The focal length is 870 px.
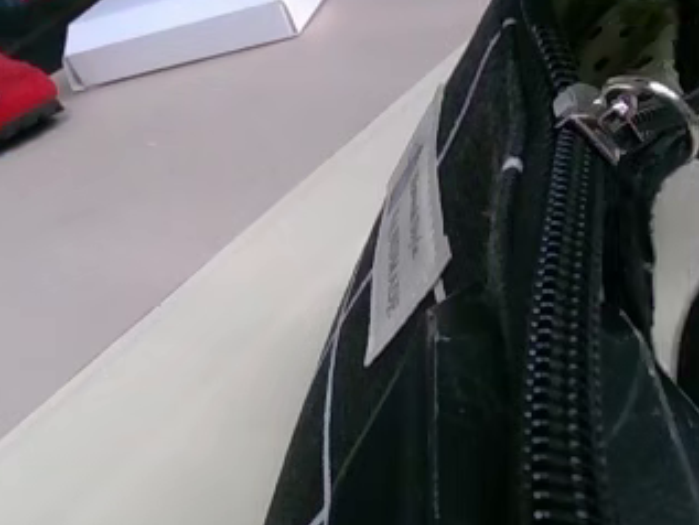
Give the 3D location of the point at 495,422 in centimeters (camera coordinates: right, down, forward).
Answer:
(1.2, 1.3, 7.0)

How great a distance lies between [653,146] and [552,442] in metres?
0.043

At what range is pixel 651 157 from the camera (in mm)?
93

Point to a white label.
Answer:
[409,226]

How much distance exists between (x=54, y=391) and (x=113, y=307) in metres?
0.043

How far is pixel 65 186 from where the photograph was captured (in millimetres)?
442

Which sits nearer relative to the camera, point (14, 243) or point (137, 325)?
point (137, 325)

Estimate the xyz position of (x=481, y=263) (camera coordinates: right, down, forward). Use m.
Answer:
(0.013, 0.000, 0.085)

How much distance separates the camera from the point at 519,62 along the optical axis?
4.39 inches

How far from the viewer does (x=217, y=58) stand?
570 mm

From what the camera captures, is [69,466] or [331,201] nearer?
[69,466]

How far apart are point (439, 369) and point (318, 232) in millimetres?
229

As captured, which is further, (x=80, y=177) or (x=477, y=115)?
(x=80, y=177)

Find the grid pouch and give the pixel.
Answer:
(378, 495)

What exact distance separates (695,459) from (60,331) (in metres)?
0.272

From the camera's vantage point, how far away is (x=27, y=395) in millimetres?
277

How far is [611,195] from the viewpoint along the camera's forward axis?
86 mm

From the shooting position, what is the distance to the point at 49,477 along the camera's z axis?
23.6 cm

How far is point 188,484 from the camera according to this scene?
21.3 centimetres
